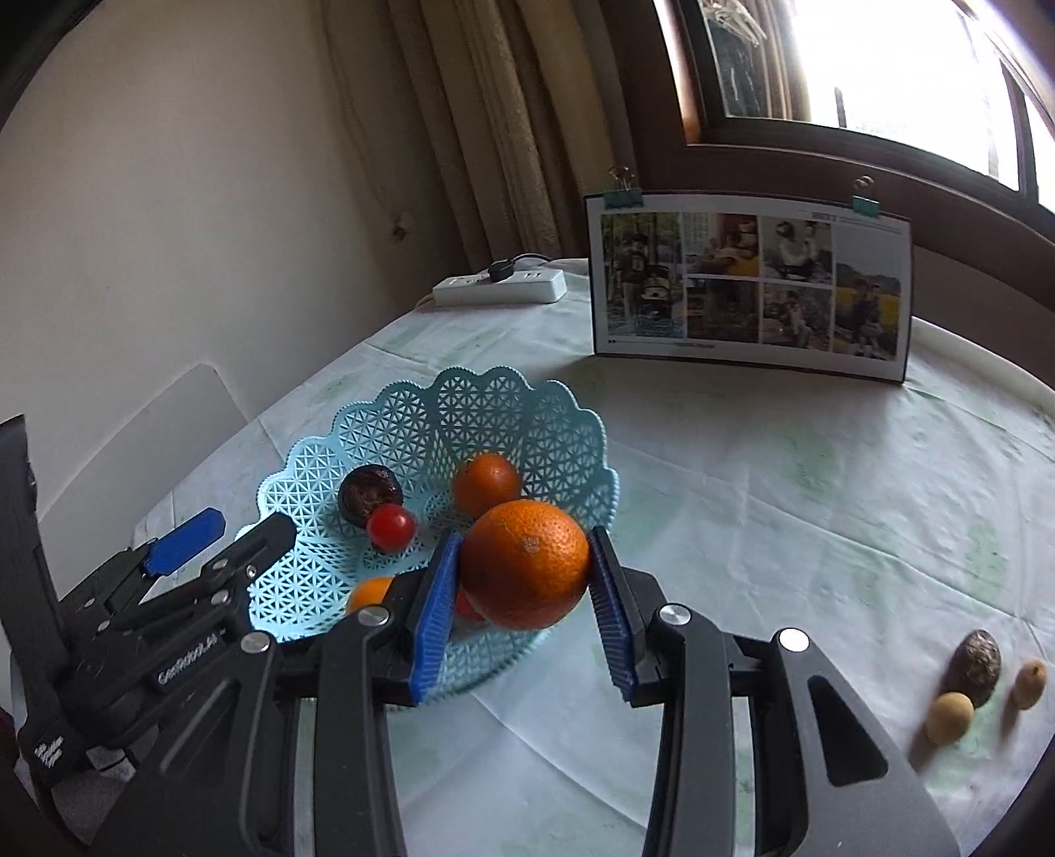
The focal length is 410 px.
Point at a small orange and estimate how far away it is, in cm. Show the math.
Location: (486, 485)
Endpoints: (453, 499), (515, 467)
Size in pixels = √((515 - 453)² + (499 - 467)²) = 70 px
Physical size ≈ 3.9 cm
Depth = focal length · physical size / size in pixels = 410 · 3.9 / 70 = 22.8 cm
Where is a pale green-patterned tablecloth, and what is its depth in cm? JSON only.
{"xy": [759, 475], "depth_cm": 21.6}
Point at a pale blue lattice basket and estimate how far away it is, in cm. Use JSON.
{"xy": [528, 422], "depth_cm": 24.7}
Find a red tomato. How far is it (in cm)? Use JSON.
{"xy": [391, 528], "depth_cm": 21.7}
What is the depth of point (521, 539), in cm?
10.2
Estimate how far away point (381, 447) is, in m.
0.275
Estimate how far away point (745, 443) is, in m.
0.238
